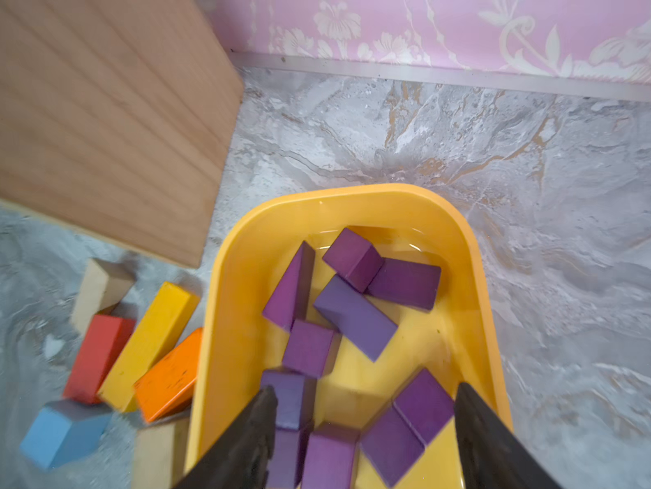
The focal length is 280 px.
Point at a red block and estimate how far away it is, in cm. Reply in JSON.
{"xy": [110, 330], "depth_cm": 22.8}
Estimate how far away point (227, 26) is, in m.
0.328
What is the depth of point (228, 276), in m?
0.181
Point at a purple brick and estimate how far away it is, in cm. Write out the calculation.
Position in the image: (288, 302)
Edges: (277, 325), (314, 260)
Size in the image = √((314 − 277)² + (325 − 260)²) = 75 px
Physical size ≈ 5.6 cm
Distance = focal length × physical size / size in the image = 280 × 5.6 / 75 = 20.9 cm
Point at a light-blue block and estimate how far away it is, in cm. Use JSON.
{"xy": [69, 426], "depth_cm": 19.3}
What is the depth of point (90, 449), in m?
0.212
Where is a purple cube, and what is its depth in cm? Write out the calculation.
Position in the image: (342, 306)
Edges: (323, 289), (386, 344)
Size in the image = √((386 − 323)² + (344 − 289)²) = 84 px
Physical size ≈ 5.9 cm
Distance = focal length × physical size / size in the image = 280 × 5.9 / 84 = 19.7 cm
